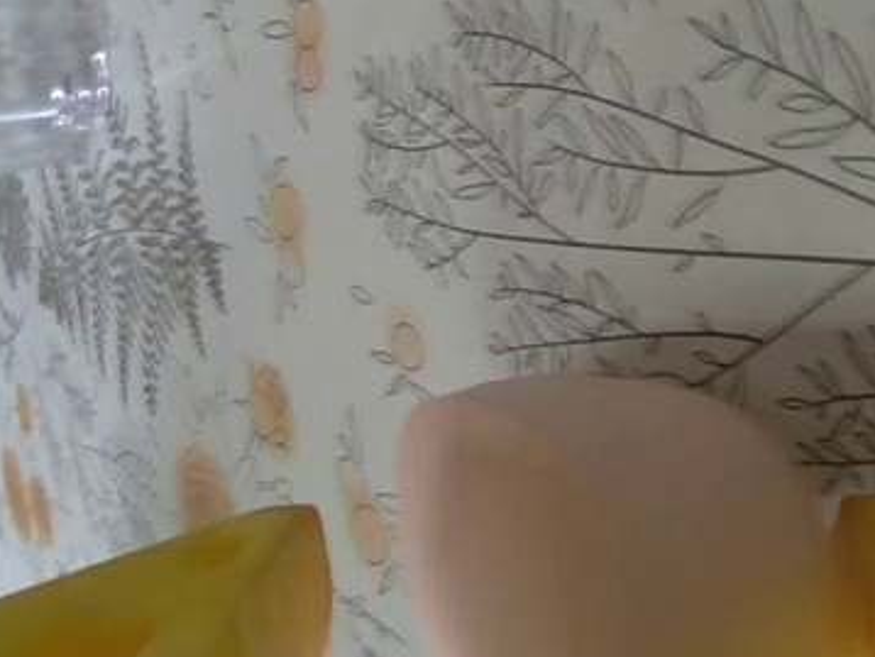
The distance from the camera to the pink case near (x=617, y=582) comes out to 8.9cm.
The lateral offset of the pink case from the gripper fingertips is 0.3cm to the right.
